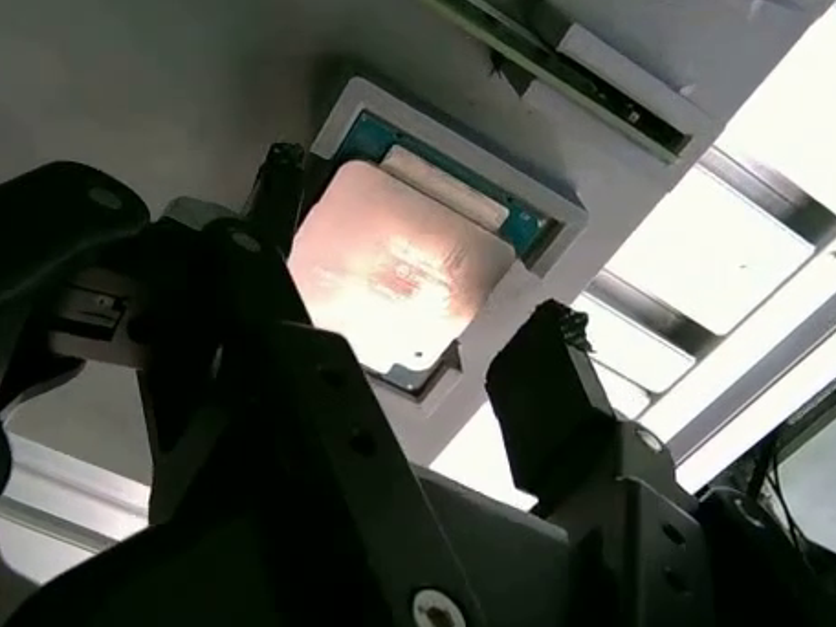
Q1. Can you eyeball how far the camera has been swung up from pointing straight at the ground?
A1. ~33°

